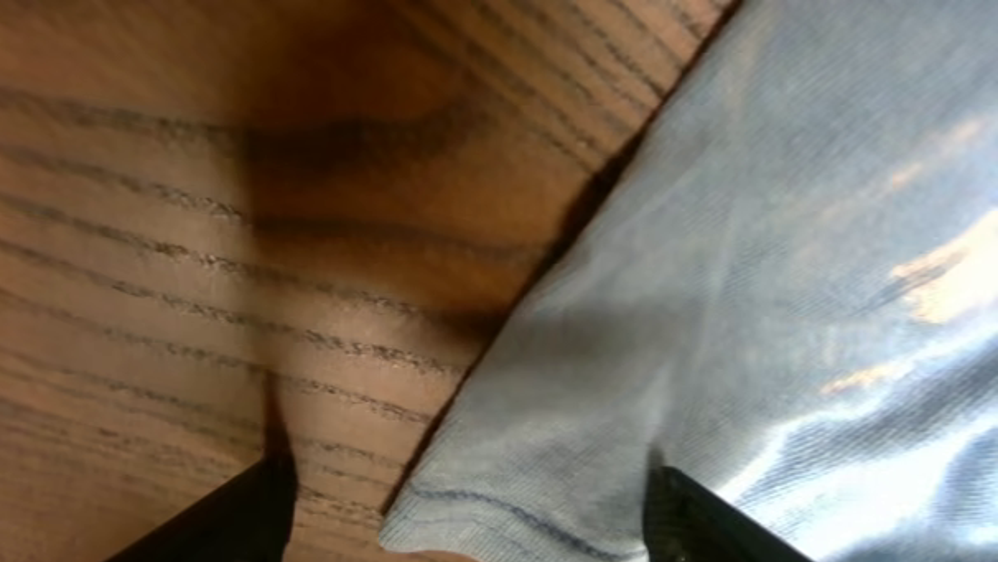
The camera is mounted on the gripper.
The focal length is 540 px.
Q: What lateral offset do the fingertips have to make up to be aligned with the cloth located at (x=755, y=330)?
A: right: 0.046 meters
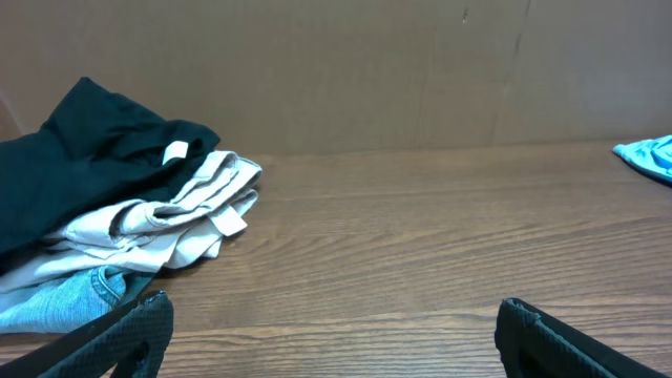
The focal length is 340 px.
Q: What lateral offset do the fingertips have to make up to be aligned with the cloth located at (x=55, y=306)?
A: left: 0.226 meters
